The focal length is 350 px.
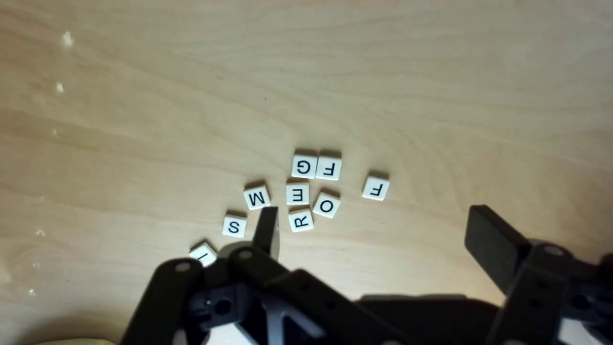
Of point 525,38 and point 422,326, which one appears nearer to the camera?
point 422,326

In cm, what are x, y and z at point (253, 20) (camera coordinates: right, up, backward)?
(-3.8, 10.4, -23.6)

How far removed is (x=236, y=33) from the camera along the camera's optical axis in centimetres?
23.9

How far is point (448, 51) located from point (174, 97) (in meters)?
0.199

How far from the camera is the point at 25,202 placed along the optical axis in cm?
28.8

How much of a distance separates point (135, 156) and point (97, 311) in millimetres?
172

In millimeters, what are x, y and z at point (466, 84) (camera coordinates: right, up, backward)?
(115, 66, -256)

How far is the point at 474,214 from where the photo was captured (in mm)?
154

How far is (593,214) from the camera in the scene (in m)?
0.303

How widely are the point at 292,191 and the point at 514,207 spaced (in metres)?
0.189

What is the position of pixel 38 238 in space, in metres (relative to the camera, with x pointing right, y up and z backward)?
(-0.233, -0.054, -0.302)

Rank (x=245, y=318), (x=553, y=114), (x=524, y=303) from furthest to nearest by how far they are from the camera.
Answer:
(x=553, y=114), (x=245, y=318), (x=524, y=303)

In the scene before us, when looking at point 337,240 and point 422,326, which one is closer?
point 422,326

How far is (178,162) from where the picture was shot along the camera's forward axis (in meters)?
0.275

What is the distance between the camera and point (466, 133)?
0.892ft

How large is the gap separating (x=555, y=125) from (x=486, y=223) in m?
0.181

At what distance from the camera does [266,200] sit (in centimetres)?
28.7

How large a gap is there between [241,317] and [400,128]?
0.197 meters

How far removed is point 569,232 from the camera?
310 mm

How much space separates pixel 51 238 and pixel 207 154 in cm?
16.2

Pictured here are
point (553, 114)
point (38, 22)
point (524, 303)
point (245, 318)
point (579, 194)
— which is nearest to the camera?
point (524, 303)

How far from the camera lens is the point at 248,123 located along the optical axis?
264 millimetres

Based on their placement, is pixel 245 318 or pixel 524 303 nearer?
pixel 524 303
